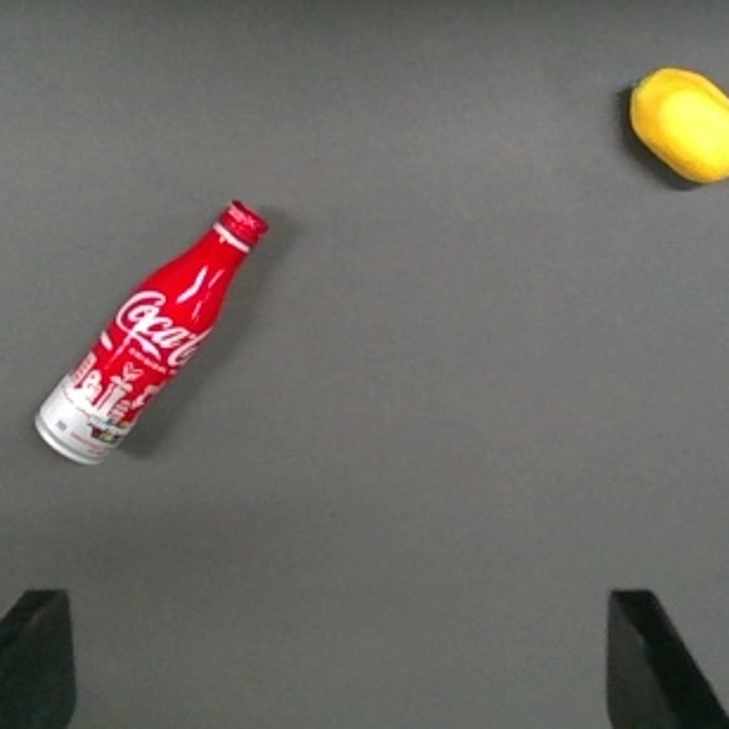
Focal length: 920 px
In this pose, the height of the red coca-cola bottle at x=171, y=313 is 50 mm.
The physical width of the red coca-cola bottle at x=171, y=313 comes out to 50 mm.
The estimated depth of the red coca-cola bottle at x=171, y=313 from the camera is 546 mm.
